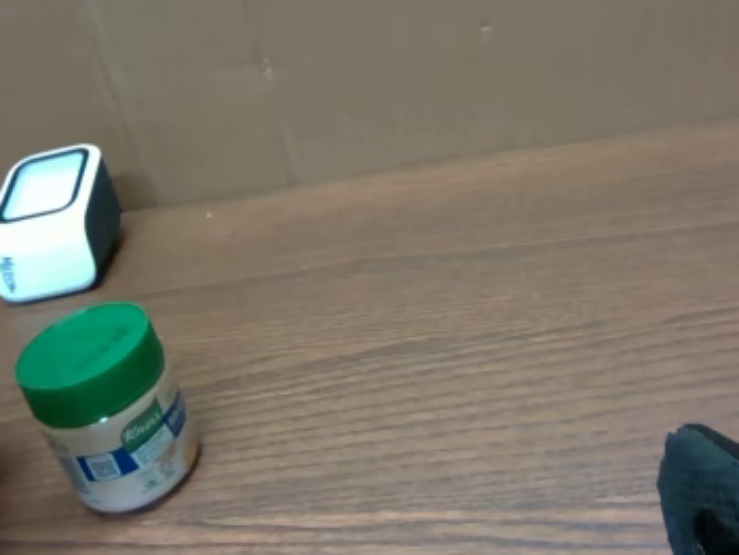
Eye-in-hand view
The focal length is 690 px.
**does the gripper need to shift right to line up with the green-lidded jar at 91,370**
No

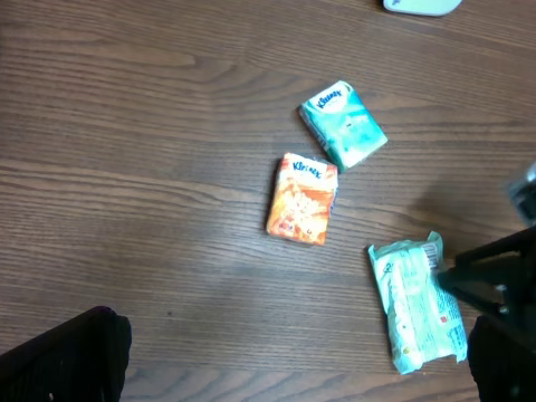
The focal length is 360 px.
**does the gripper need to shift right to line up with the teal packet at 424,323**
Yes

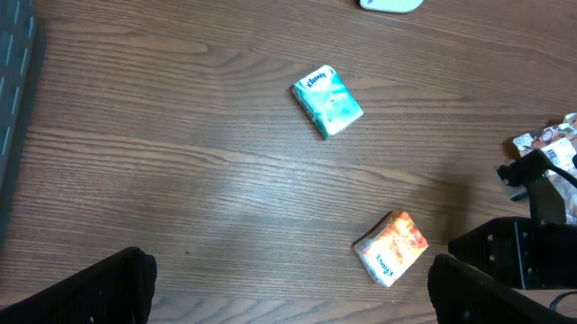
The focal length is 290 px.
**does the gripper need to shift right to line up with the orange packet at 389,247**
Yes

